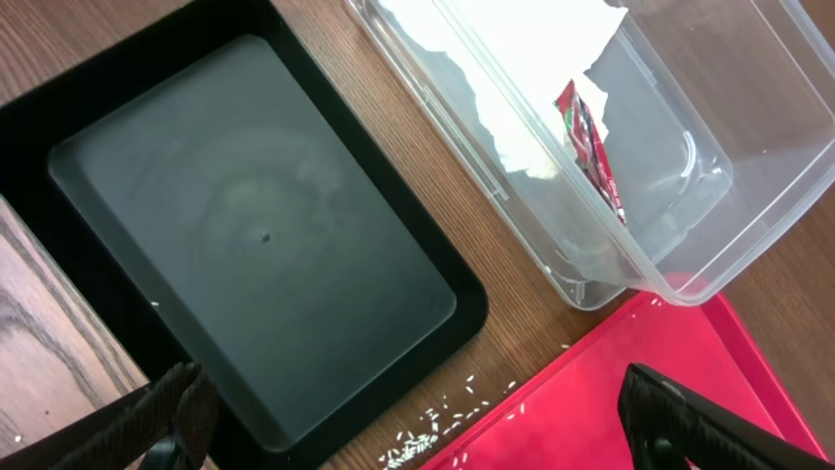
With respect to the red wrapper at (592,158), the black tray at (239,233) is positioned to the left in the frame.
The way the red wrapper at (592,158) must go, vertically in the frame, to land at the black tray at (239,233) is down.
